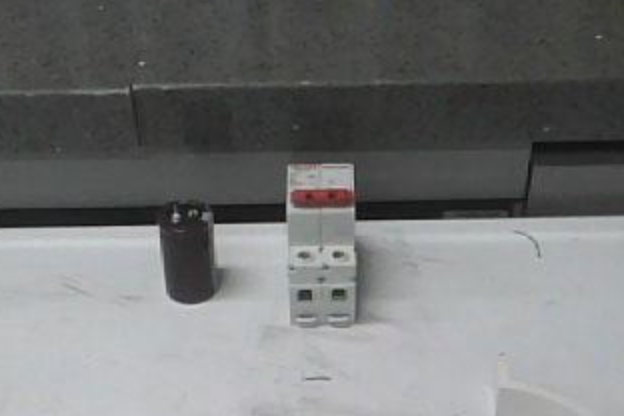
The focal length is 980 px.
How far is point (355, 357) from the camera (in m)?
0.505
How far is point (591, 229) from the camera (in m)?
0.579
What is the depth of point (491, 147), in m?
0.573
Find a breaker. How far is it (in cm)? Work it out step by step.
Location: (321, 247)
Opposite edges: (319, 165), (324, 324)
Apparent span = √((324 - 319)² + (324 - 165)²) = 159 px
Physical span ≈ 8.4 cm
Depth = focal length · physical span / apparent span = 980 · 8.4 / 159 = 51.8 cm
